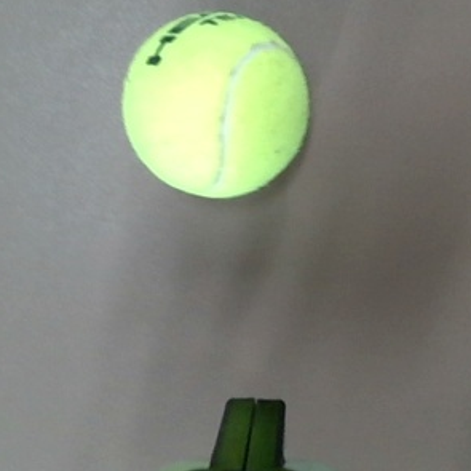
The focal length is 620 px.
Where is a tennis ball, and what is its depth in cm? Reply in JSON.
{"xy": [214, 104], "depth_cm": 19.7}
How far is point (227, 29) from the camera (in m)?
0.202
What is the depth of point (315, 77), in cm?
25.6
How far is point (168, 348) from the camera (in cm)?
26.2
